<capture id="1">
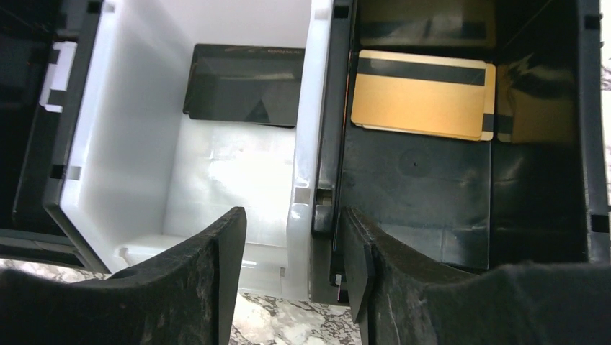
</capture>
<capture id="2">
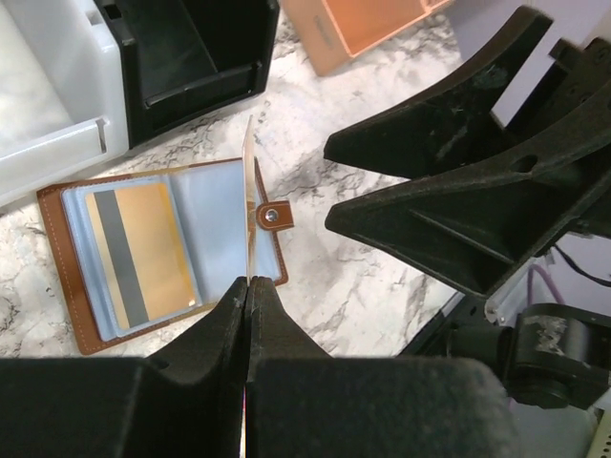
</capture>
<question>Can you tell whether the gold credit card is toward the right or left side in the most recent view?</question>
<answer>Left.</answer>
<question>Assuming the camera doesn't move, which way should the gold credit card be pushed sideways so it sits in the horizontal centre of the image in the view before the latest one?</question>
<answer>Left.</answer>
